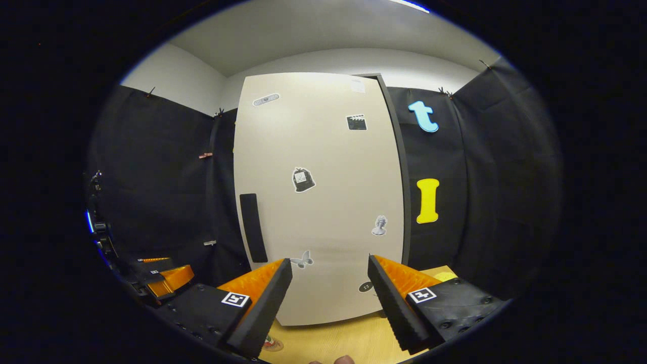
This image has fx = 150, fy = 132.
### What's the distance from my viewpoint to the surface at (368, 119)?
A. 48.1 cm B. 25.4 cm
B

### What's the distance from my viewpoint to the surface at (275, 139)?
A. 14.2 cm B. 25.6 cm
B

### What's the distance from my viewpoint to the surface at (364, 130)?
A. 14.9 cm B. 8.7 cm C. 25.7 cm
C

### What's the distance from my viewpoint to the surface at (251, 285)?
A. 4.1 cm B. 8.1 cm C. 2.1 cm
B

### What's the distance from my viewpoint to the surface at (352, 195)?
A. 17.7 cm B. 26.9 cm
B

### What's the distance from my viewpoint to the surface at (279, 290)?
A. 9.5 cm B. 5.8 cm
A

